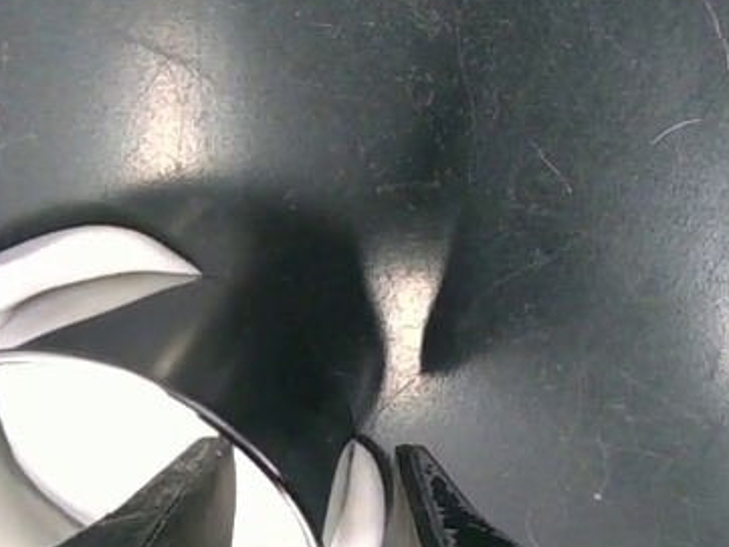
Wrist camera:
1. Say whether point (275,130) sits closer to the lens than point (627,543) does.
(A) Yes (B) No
A
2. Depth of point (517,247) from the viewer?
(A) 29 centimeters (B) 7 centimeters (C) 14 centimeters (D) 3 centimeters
C
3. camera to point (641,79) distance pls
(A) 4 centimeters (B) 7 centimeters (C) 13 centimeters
C
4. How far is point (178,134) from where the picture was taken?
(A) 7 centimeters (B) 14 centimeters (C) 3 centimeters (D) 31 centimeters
B
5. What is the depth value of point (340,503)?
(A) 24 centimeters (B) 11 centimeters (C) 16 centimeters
C
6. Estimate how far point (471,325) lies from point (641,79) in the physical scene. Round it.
5 centimeters
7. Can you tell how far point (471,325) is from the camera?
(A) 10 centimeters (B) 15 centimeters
B
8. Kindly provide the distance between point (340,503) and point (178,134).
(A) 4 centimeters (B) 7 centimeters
B
